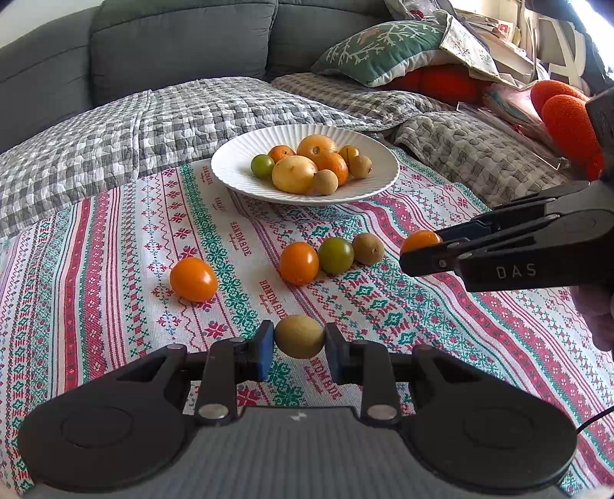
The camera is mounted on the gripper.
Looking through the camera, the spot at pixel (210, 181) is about 13.3 inches away.
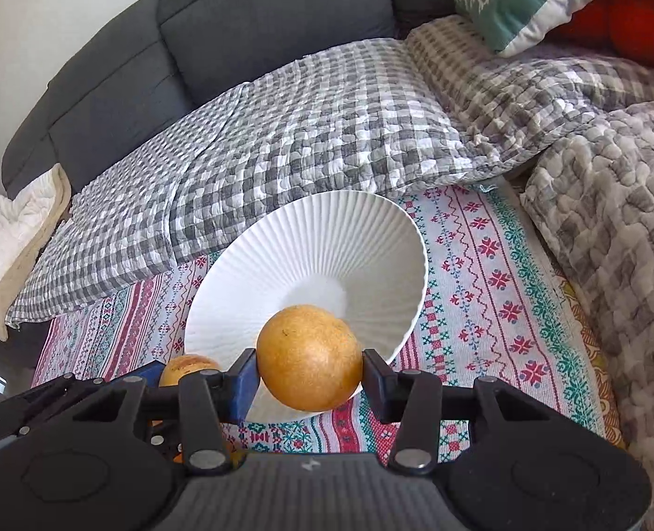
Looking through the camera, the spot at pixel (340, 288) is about 11.5 inches away.
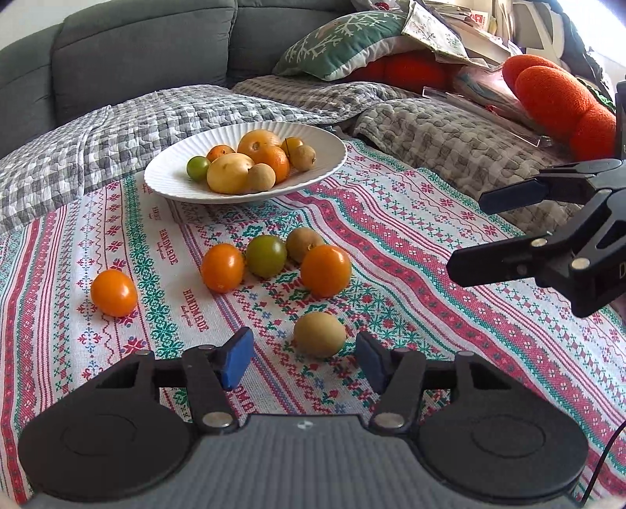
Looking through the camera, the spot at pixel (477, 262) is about 4.4 inches away.
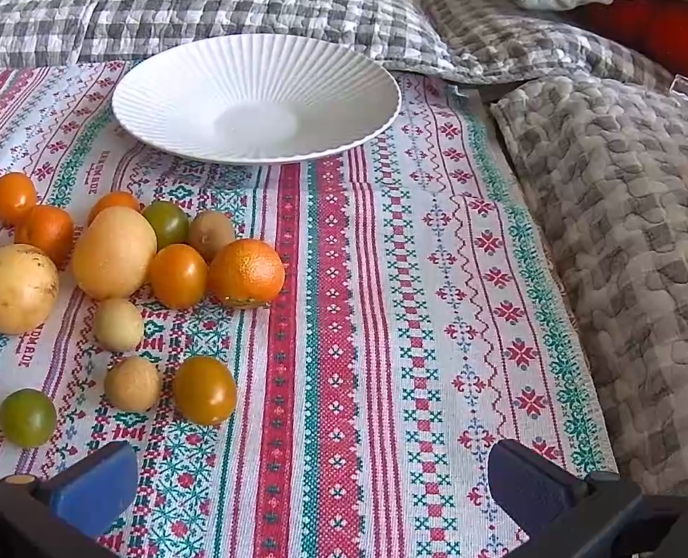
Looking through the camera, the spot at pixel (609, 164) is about 13.6 inches away.
